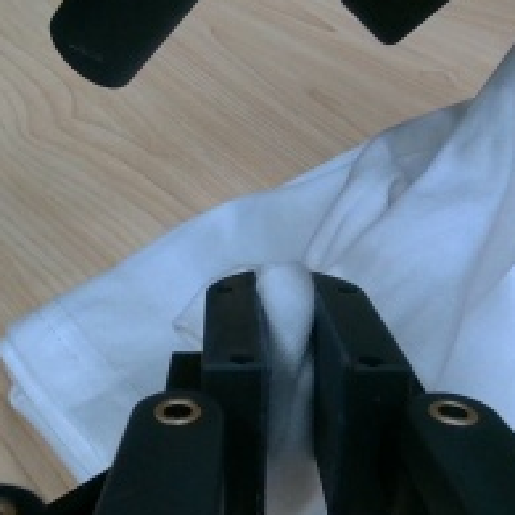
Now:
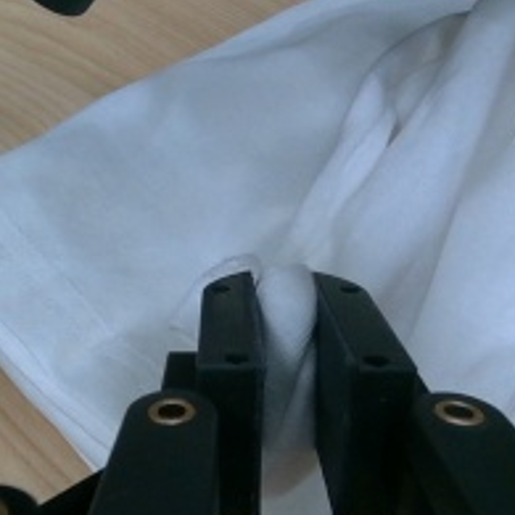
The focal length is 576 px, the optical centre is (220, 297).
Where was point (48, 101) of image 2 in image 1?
[130, 234]
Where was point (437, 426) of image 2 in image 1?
on the gripper
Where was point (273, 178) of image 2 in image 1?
hidden
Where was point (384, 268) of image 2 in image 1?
hidden
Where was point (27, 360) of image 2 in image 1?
out of view
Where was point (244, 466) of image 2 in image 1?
on the gripper
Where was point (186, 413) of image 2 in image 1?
on the gripper
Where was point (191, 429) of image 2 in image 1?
on the gripper
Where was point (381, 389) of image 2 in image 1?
on the gripper
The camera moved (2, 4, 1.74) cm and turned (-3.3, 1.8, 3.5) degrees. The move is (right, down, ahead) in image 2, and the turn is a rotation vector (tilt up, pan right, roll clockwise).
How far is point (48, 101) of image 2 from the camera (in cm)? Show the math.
Match in image 1: (130, 234)
Lens distortion: small
With the camera's turn undone = (130, 234) rotated by (3.3, -1.8, -3.5) degrees = (106, 206)
Shift in y = 206 - 101 = 105 px
Pixels from centre = 206 - 297 = -91 px
Depth = (focal length · move down - pixels from centre · move ahead) / shift = (576 · 4 - (-91) · 1.74) / 105 = (2304 - (-158.34)) / 105 = 2462.34 / 105 = 23.5 cm
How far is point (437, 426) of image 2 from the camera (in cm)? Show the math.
Match in image 1: it moves with the camera, so can't triangulate
Depth by eye ≈ 6.8 cm
